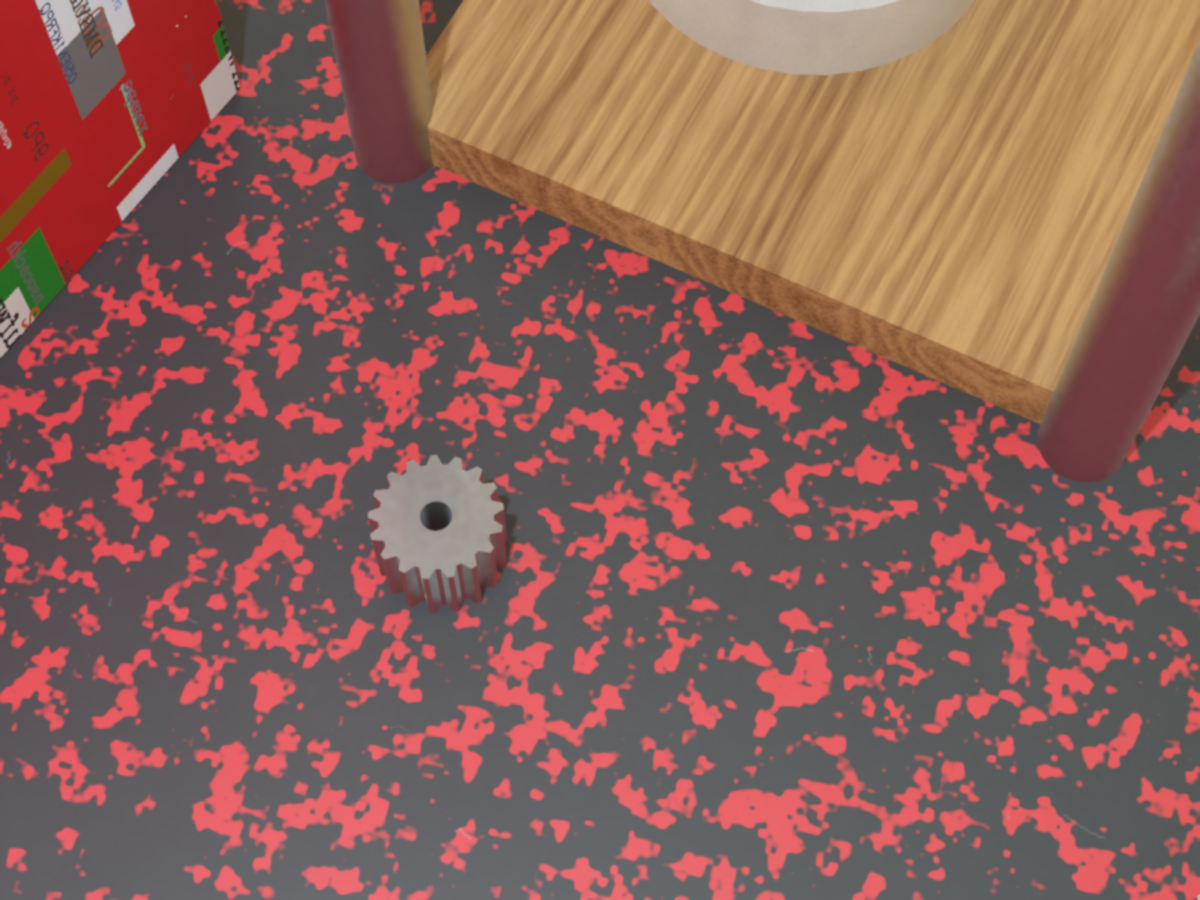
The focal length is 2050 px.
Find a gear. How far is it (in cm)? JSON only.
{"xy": [439, 534], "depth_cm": 43.8}
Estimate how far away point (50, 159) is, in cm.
45.5
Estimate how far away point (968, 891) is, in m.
0.424
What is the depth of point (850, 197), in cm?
48.0
